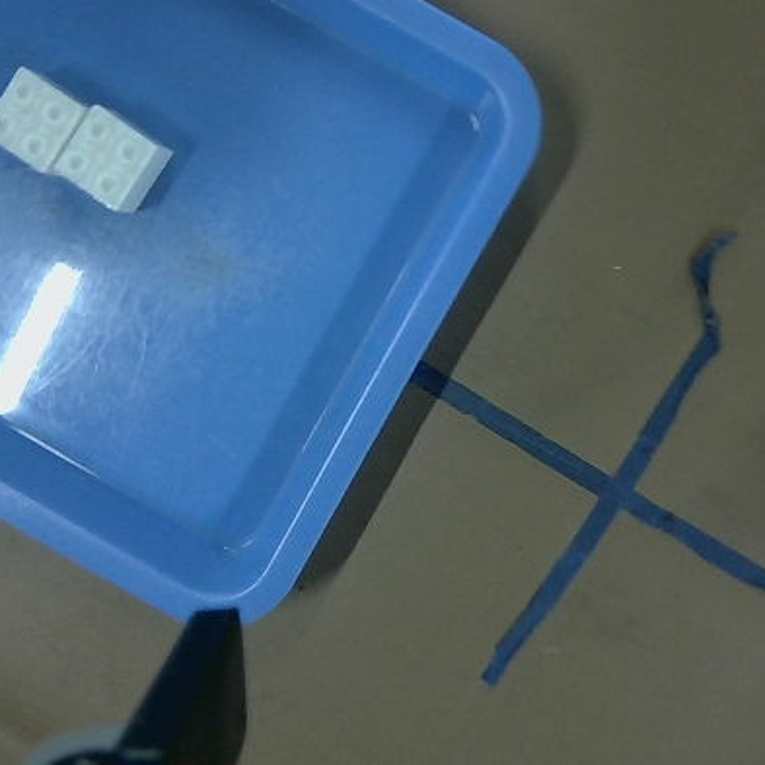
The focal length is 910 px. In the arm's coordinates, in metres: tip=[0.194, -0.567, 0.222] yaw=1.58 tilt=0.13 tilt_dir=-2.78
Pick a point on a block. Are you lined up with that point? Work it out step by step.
Block: at (34, 121)
Spot straight below the gripper: (501, 437)
Gap right in the image ≈ -0.188 m
Gap up in the image ≈ 0.137 m
Image right, in the arm's axes = (cos(yaw), sin(yaw)) = (cos(1.58), sin(1.58)) = (-0.009, 1.000)
Image up, in the arm's axes = (-sin(yaw), cos(yaw)) = (-1.000, -0.009)
Move = gap right * image right + gap up * image up = -0.188 * (-0.009, 1.000) + 0.137 * (-1.000, -0.009) = (-0.135, -0.189) m
Goal = tip + move = (0.194, -0.567) + (-0.135, -0.189) = (0.059, -0.756) m
Length of the move = sqrt((-0.135)^2 + (-0.189)^2) = 0.232 m
Lined up (within 0.02 m)? 0.232 >= 0.02, so no
